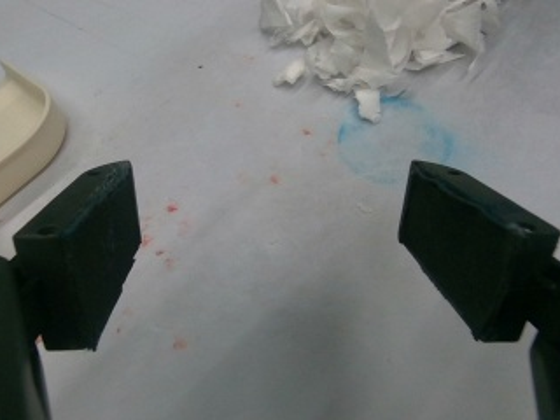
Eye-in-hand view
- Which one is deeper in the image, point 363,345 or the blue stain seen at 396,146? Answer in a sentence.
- The blue stain seen at 396,146 is the more distant one.
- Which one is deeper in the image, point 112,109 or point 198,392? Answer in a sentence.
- Point 112,109 is the more distant one.
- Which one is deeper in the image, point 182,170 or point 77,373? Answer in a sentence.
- Point 182,170 is the more distant one.
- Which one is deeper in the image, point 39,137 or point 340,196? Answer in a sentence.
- Point 39,137 is the more distant one.
